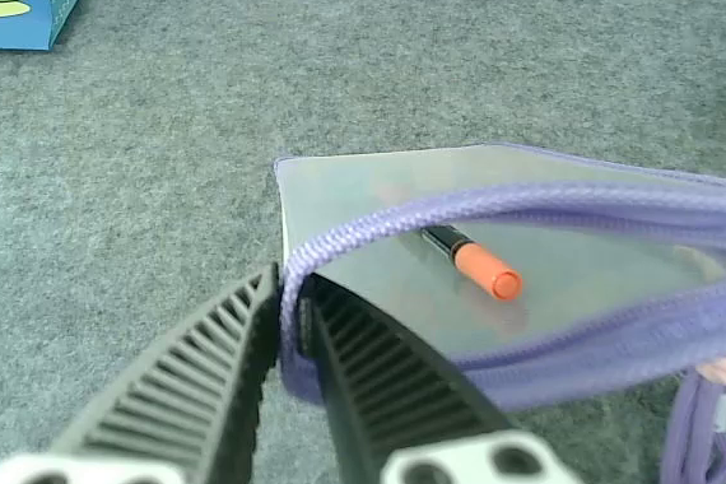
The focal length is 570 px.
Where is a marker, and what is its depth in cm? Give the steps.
Pixel: (469, 256)
Endpoints: (462, 272), (482, 246)
Span in pixels = √((482 - 462)² + (272 - 246)²) = 33 px
Physical span ≈ 1.6 cm
Depth = focal length · physical span / span in pixels = 570 · 1.6 / 33 = 27.6 cm
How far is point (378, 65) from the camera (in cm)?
36.7
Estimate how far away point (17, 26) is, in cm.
38.9
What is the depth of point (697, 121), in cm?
32.4
